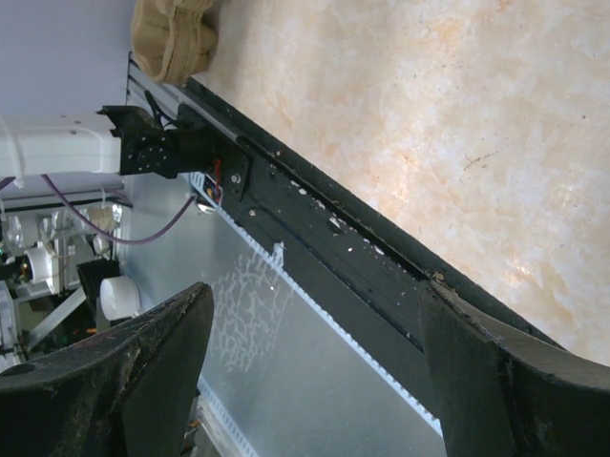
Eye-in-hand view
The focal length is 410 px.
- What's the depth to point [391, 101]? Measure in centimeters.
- Roughly 38.8 cm from the viewpoint.
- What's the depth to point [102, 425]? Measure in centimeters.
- Roughly 7.6 cm from the viewpoint.
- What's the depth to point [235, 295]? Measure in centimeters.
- Roughly 64.7 cm from the viewpoint.
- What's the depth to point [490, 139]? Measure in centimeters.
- Roughly 32.7 cm from the viewpoint.
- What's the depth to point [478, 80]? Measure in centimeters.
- Roughly 32.5 cm from the viewpoint.
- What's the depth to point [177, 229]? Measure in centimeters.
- Roughly 75.8 cm from the viewpoint.
